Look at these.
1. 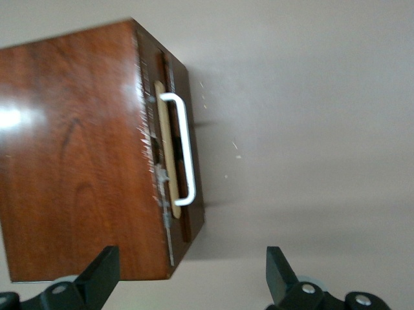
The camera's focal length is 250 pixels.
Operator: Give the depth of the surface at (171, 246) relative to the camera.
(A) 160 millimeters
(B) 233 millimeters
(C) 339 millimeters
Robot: (C)
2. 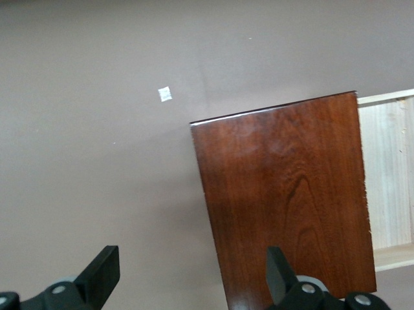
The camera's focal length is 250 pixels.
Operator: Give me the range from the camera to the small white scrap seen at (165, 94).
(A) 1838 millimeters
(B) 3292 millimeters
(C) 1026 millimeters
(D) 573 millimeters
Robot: (D)
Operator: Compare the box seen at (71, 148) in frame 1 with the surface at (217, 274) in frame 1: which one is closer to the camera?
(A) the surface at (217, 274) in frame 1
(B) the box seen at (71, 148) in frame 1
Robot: (B)
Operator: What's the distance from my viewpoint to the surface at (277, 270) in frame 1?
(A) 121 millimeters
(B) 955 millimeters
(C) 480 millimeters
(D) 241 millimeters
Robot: (A)
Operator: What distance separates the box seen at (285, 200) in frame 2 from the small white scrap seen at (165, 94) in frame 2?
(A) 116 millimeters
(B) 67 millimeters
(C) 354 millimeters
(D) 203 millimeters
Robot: (C)
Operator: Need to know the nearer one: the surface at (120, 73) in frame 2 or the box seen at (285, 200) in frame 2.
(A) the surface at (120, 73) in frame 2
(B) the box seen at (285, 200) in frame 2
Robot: (B)
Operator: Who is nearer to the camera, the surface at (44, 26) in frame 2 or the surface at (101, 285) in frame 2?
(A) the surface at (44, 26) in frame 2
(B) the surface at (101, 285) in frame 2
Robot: (B)
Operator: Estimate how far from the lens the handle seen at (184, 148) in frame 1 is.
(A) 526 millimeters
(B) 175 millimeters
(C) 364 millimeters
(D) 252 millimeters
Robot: (C)
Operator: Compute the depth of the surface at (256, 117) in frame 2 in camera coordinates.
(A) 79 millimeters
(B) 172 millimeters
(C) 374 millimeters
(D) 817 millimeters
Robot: (C)
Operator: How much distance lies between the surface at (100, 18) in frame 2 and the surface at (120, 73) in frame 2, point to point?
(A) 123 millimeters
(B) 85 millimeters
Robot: (A)
